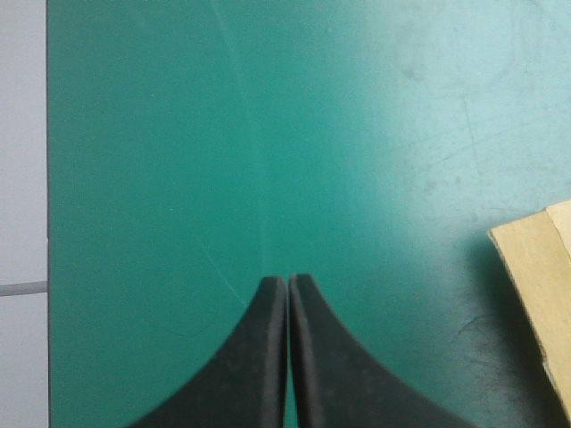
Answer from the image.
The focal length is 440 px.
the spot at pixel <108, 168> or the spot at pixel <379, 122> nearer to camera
the spot at pixel <379, 122>
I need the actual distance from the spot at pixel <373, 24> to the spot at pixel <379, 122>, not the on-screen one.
7.4 cm
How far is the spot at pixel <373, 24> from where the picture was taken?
32.7 cm
